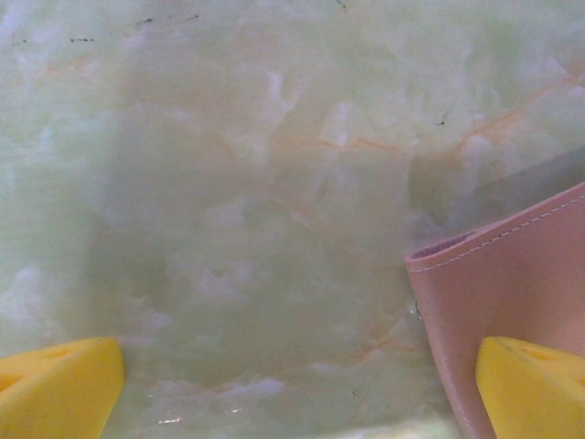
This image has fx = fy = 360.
(1) Not the pixel distance, the real one: how far is the surface at [569, 278] from the surface at [260, 248]?
Solution: 8.4 cm or so.
(2) distance the surface at [16, 137] and the surface at [251, 143]
Solution: ~5.8 cm
(3) Find the depth of the surface at [569, 278].
Solution: Somewhere near 9.6 cm.
(4) From this vantage point, how far off is the surface at [303, 401]?
Solution: 10.0 cm, roughly.
(5) In this picture, how far from the camera is the surface at [475, 418]?
Solution: That's 9.7 cm.
(6) How far from the camera would you say the surface at [16, 137] is?
Solution: 8.9 cm, roughly.
(7) From the camera's point of view, is the surface at [262, 130] more than 20 cm away?
Solution: no
(8) What is the depth value of the surface at [260, 248]?
Solution: It's about 9.6 cm away.
